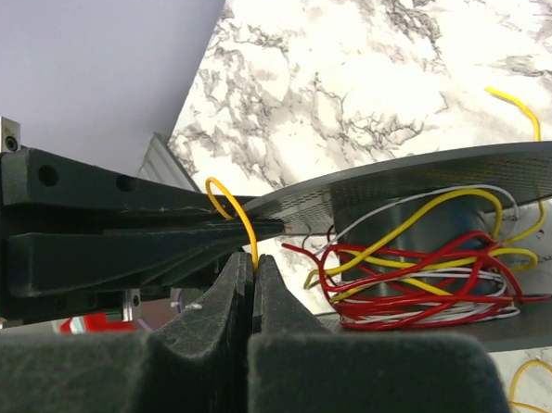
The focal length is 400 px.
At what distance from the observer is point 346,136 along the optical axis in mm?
397

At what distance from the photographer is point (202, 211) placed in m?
0.18

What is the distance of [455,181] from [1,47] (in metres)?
0.59

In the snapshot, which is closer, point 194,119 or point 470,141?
point 470,141

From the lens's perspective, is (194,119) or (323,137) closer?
(323,137)

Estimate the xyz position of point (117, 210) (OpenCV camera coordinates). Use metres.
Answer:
(-0.065, 0.002, 0.162)

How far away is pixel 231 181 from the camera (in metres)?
0.53

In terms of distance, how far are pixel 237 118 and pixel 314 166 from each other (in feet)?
0.53

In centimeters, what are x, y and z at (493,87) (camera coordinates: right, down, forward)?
(16.2, -8.9, 30.1)

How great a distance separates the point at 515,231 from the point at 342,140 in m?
0.18

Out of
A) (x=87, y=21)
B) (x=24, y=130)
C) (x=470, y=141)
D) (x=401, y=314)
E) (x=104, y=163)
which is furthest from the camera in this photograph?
(x=104, y=163)

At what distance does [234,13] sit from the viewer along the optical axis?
565mm

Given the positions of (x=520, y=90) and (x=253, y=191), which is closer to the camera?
(x=520, y=90)

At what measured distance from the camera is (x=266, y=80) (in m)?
0.50

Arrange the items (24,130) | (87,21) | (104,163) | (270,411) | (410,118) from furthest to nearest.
1. (104,163)
2. (24,130)
3. (87,21)
4. (410,118)
5. (270,411)

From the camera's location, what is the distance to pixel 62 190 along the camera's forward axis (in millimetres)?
147

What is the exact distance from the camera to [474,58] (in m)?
0.31

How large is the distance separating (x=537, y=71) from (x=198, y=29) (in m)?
0.50

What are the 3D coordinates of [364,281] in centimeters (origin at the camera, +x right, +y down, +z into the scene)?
(4.2, 3.6, 19.3)

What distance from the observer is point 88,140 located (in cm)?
64.9

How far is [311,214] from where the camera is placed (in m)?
0.21

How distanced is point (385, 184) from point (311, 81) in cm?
30.5

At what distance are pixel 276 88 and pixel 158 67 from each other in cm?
25.8
